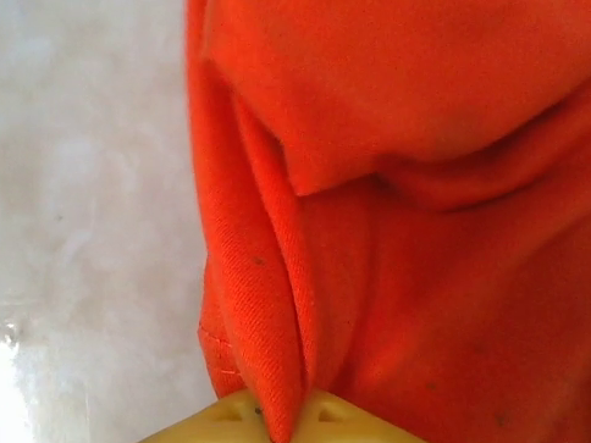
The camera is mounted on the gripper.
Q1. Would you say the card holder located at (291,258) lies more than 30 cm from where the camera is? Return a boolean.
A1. I don't see the card holder anywhere in the frame.

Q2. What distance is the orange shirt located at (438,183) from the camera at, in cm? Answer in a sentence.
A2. Its depth is about 12.7 cm.

